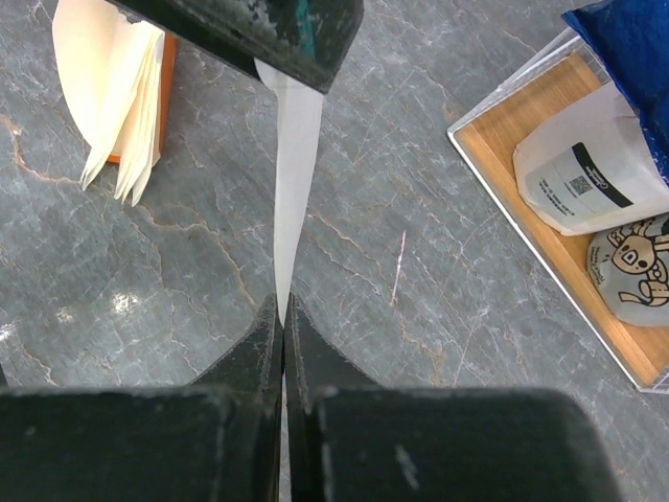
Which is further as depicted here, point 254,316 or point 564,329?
point 564,329

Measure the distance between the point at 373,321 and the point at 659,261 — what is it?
231 millimetres

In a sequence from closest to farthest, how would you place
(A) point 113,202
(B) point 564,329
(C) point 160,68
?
(C) point 160,68, (A) point 113,202, (B) point 564,329

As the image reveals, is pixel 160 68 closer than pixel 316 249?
Yes

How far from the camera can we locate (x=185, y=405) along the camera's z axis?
0.032 m

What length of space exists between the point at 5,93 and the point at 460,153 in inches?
15.76

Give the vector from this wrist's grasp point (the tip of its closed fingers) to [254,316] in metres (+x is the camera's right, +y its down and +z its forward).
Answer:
(-0.047, 0.034, 0.207)

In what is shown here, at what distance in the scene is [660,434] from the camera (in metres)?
0.445

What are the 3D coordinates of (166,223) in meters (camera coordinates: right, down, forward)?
(-0.135, -0.022, 0.350)

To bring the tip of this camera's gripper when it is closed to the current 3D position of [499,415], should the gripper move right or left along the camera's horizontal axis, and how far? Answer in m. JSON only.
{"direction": "right", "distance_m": 0.029}

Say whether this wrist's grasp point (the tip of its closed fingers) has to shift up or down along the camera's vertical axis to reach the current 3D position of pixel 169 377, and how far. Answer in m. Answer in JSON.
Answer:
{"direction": "down", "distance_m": 0.076}

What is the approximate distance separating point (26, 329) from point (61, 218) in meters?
0.087

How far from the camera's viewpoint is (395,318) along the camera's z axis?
391mm

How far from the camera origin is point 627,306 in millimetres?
421

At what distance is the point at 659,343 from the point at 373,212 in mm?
298

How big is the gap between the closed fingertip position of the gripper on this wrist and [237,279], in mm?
218

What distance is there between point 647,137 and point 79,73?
13.93 inches

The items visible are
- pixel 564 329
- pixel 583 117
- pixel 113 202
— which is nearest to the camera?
pixel 113 202

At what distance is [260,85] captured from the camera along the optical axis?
1.318 ft

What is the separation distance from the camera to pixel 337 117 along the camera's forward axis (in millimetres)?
418

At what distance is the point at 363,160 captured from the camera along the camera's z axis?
416 millimetres

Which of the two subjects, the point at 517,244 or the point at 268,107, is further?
the point at 517,244

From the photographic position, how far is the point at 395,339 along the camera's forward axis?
0.387 meters

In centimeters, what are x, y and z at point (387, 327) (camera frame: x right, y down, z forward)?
(4.3, 6.5, 38.7)

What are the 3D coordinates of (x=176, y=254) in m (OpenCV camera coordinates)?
(-0.126, 0.003, 0.347)

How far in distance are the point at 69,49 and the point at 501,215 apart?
387 millimetres

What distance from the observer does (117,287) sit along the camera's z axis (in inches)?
12.94
